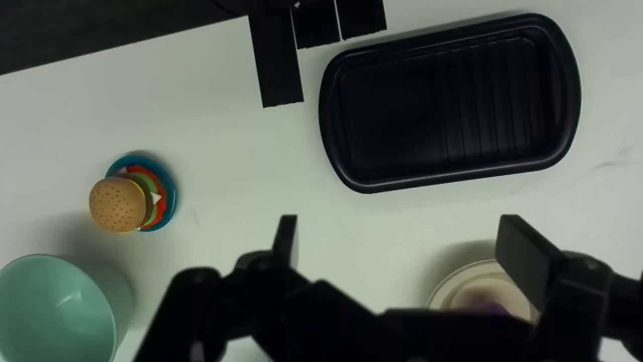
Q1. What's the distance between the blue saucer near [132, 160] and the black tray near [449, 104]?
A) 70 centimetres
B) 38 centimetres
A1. B)

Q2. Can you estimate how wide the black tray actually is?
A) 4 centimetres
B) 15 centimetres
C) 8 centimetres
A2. B)

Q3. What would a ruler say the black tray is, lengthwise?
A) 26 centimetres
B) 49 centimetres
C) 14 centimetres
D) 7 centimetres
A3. A)

